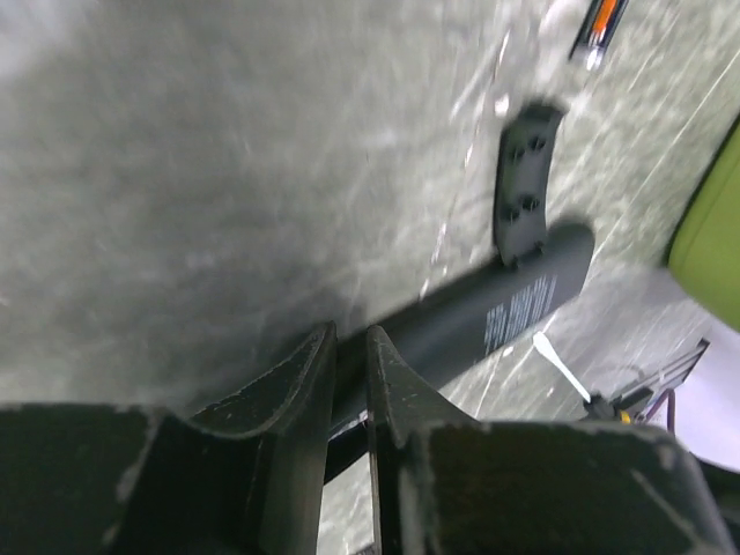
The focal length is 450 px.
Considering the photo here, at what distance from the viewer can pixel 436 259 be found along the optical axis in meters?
0.167

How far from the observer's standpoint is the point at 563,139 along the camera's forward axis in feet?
0.579

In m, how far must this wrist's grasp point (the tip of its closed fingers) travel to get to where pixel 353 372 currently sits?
0.015

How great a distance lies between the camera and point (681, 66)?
202 millimetres

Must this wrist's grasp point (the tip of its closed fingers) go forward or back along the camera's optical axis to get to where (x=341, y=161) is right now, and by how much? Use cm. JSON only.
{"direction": "back", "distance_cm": 2.8}

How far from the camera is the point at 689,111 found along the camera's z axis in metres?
0.230

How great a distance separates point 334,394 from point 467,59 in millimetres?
111

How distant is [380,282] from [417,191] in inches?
1.32

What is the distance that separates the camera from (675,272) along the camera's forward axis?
319 mm

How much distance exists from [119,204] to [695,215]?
334 millimetres

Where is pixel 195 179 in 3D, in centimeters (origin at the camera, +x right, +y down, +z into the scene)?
(-3.8, -2.2, 10.0)

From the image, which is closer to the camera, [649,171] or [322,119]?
[322,119]

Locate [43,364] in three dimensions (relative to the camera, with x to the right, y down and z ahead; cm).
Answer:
(-7.4, 1.9, 10.1)

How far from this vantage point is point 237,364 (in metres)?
0.136

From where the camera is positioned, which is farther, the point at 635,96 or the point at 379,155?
the point at 635,96

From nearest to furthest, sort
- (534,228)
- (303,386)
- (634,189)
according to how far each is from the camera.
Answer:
(303,386), (534,228), (634,189)

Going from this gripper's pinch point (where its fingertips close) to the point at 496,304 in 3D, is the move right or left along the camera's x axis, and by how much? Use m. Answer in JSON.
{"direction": "right", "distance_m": 0.058}

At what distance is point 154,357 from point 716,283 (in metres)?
0.327

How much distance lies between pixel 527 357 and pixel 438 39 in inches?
7.93

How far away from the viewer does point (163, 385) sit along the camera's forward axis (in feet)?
0.406

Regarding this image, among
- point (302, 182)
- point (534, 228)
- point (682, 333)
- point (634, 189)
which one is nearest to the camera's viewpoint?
point (302, 182)

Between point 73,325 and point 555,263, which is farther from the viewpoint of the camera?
point 555,263

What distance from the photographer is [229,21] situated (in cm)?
8.8

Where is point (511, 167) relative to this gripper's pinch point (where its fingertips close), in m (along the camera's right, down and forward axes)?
(0.056, -0.058, 0.010)

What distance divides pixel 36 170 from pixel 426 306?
0.413 feet

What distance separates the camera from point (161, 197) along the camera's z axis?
0.321ft

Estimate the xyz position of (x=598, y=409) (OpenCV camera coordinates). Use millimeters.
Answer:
(134, 75, 261)
